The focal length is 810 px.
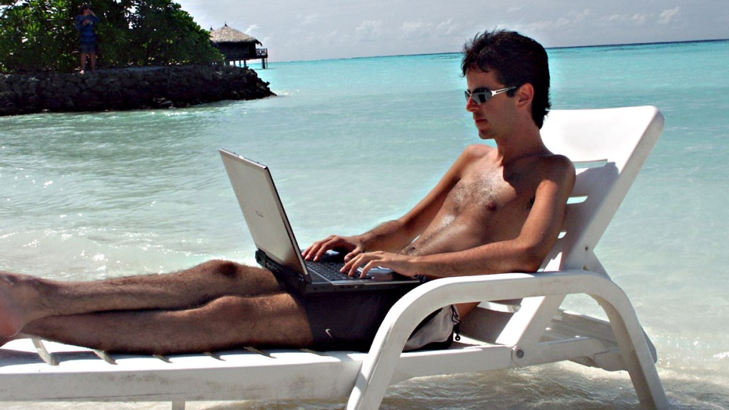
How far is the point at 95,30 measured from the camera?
1093 inches

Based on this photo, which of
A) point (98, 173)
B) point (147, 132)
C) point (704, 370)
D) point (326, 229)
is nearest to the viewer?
point (704, 370)

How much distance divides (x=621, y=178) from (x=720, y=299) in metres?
2.33

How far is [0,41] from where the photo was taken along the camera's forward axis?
27.3 m

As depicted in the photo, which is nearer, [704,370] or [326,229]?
[704,370]

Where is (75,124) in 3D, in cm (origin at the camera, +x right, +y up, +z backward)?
(-753, 208, -2108)

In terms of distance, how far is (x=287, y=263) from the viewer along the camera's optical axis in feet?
8.22

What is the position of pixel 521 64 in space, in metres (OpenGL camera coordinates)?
(0.55, 0.49, -2.80)

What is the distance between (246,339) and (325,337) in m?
0.23

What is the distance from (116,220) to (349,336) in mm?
5356

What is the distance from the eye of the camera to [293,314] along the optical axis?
2.44 m

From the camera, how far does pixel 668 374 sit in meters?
3.44

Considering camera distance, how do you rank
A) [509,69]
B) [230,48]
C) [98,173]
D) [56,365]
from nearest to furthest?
1. [56,365]
2. [509,69]
3. [98,173]
4. [230,48]

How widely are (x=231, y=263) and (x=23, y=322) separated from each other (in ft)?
2.11

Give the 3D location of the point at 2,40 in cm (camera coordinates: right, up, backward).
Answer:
(-1224, 557, -2734)

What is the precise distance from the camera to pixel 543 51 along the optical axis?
2.82 metres

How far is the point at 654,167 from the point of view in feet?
31.8

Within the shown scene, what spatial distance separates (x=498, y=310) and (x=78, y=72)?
1062 inches

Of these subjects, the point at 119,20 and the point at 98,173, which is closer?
the point at 98,173

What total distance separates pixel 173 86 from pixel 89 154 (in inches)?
620

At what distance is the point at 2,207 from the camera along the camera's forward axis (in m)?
8.18

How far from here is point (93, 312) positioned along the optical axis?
2268 millimetres

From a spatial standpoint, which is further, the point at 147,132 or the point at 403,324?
the point at 147,132
